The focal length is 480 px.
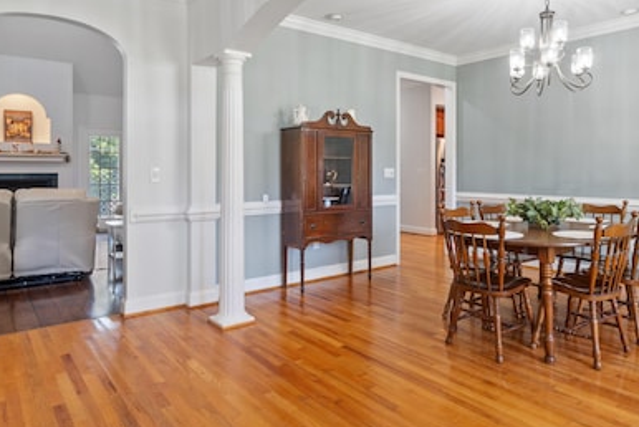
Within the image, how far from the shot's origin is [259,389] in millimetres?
2855

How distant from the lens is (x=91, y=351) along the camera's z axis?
3.56m

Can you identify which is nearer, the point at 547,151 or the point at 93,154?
the point at 547,151

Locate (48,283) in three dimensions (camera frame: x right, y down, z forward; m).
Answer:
(-2.81, 0.72, 5.55)

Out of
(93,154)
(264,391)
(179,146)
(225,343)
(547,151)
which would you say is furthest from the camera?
(93,154)

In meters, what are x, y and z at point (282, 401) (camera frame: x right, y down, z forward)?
(-0.18, 1.00, 2.70)

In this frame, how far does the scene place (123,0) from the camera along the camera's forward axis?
13.7ft

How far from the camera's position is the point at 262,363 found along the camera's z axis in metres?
3.23

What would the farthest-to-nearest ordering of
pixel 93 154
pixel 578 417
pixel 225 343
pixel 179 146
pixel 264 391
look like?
pixel 93 154 > pixel 179 146 > pixel 225 343 > pixel 264 391 > pixel 578 417

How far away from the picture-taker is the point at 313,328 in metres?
3.85

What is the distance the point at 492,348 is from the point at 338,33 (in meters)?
3.77

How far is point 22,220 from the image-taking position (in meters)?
5.27

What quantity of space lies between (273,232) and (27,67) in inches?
253

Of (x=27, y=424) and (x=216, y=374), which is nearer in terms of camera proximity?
(x=27, y=424)

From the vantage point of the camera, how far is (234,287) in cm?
402

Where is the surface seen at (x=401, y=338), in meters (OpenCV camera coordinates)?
(0.62, 0.91, 3.56)

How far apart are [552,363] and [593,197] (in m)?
2.90

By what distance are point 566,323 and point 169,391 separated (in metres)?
2.72

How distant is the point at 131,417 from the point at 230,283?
1.47 m

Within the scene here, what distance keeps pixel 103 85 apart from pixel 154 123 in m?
6.34

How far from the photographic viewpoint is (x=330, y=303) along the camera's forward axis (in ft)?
14.8

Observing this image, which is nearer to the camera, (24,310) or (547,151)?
(24,310)

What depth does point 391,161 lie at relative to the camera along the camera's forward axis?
238 inches
